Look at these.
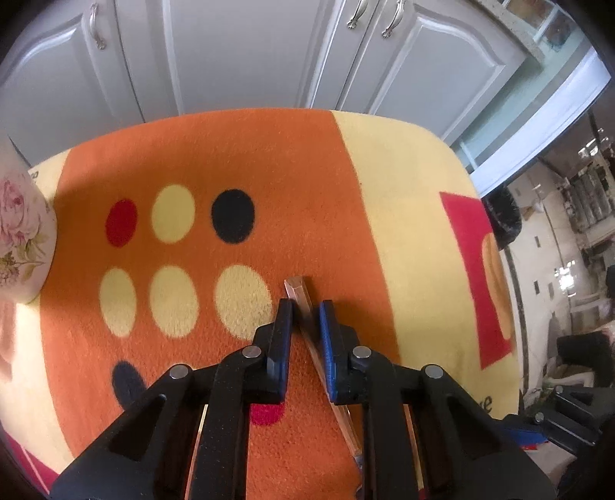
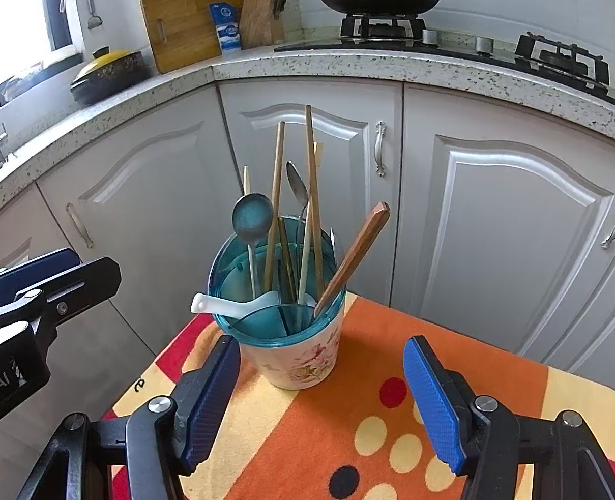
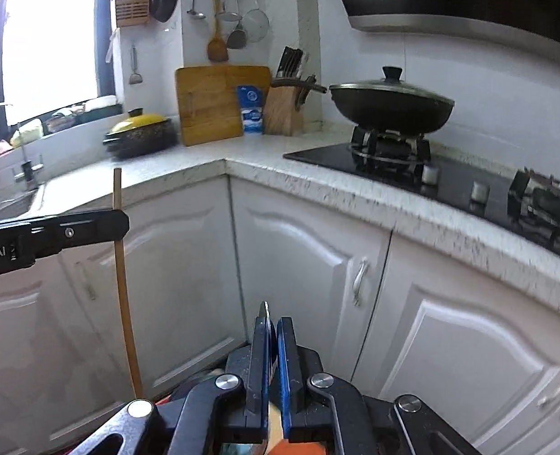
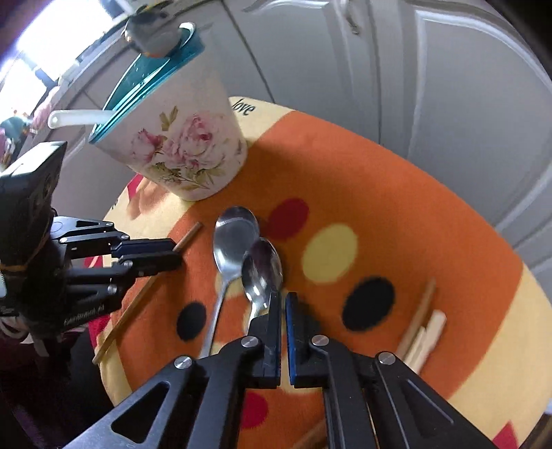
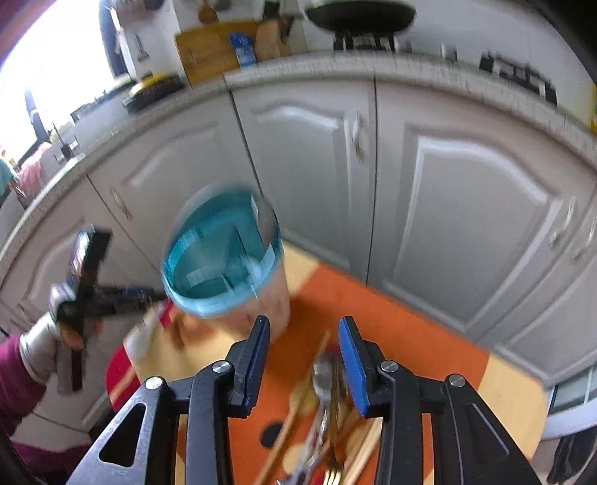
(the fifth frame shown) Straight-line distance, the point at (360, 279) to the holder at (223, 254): 64.2 centimetres.
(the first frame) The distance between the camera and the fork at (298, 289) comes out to 12.5 centimetres.
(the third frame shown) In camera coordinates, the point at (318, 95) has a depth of 104.9 centimetres.
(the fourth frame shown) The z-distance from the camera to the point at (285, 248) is 14.4 centimetres.
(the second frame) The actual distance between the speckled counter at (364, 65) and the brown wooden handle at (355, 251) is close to 37.3 centimetres.
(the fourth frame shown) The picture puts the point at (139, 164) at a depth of 12.5 centimetres.
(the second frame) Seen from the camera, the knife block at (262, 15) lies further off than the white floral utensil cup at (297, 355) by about 55.3 centimetres.
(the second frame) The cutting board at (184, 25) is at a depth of 73.5 centimetres.
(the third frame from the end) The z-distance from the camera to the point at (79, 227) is 11.7 centimetres.
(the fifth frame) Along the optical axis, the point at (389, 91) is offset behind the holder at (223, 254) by 5.2 centimetres.
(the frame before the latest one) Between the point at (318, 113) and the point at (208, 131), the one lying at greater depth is the point at (318, 113).
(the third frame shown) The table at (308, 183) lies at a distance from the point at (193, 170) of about 28.3 centimetres.
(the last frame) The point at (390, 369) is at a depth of 7.4 centimetres.
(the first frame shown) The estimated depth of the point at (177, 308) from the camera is 11.6 centimetres.
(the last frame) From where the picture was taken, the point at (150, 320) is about 30.5 centimetres away.
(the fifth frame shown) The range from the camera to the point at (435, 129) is 29.2 centimetres.
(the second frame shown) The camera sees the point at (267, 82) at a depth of 57.9 centimetres.
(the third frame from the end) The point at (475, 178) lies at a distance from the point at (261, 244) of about 57.0 centimetres.
